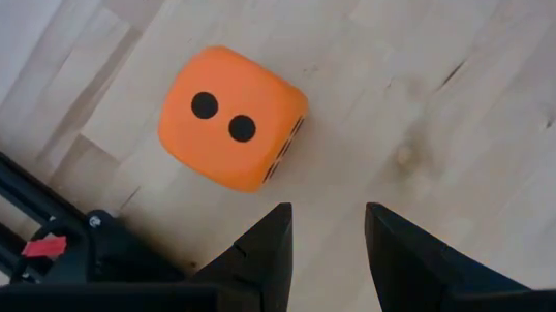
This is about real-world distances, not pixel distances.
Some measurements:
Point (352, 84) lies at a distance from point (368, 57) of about 2.5 cm.
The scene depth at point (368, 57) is 27.4 cm.
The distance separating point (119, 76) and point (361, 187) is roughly 22.8 cm.
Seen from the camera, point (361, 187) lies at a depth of 28.0 cm.
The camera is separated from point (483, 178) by 27.0 cm.
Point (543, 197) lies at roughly 26.6 cm from the camera.
